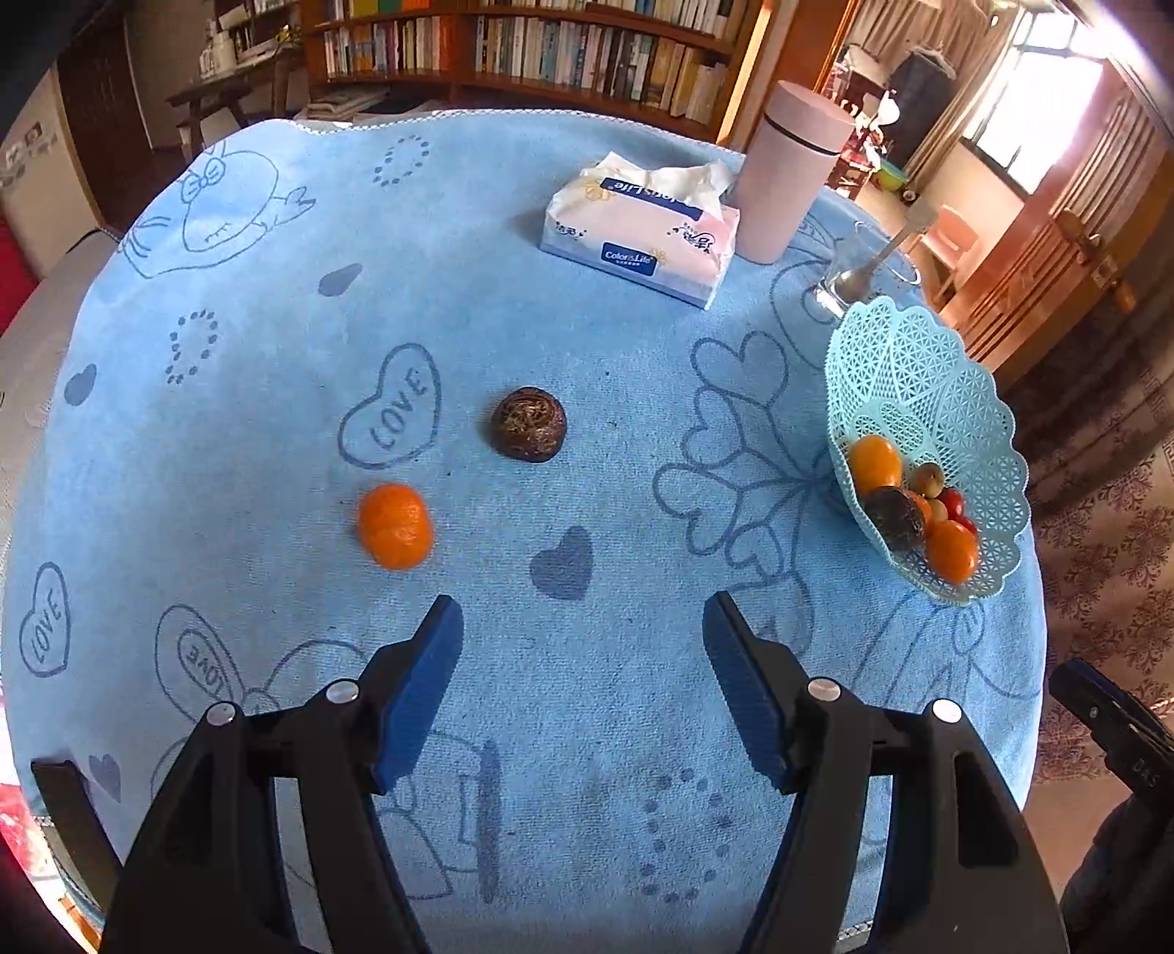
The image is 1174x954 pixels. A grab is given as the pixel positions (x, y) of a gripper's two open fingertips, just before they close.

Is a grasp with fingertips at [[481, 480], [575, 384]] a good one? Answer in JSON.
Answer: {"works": true}

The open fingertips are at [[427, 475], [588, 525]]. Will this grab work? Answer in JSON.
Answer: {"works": false, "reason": "misses"}

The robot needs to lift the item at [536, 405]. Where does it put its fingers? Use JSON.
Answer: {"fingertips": [[475, 424], [586, 432]]}

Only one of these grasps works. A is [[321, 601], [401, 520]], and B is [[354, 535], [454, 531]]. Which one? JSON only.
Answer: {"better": "B", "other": "finger_hits_object"}

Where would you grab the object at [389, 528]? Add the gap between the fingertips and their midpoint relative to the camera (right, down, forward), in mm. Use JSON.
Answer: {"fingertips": [[359, 575], [444, 494]], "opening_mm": 58, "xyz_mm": [-86, 24, 201]}

